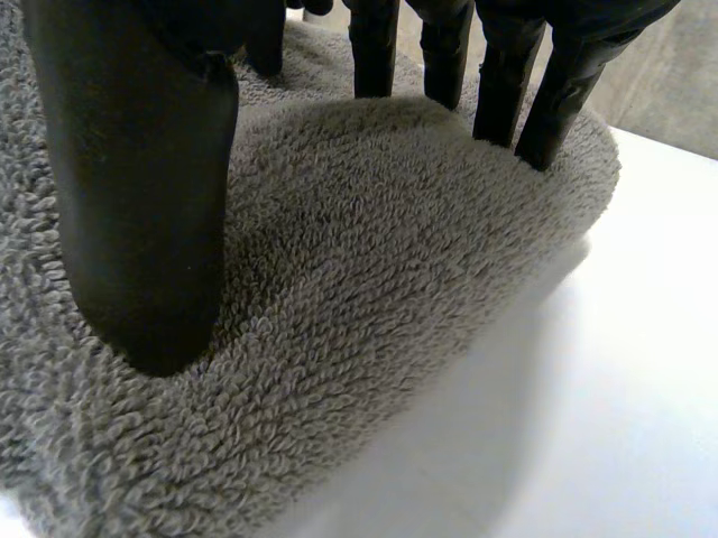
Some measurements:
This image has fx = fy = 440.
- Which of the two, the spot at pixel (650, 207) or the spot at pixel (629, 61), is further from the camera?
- The spot at pixel (629, 61), it's more distant.
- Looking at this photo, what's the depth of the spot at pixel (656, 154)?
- Roughly 459 millimeters from the viewpoint.
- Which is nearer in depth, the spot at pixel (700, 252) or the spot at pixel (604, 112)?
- The spot at pixel (700, 252).
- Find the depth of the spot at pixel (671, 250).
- 319 millimeters from the camera.
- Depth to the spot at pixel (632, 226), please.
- 337 millimeters, roughly.
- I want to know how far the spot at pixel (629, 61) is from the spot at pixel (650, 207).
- Roughly 232 millimeters in a straight line.
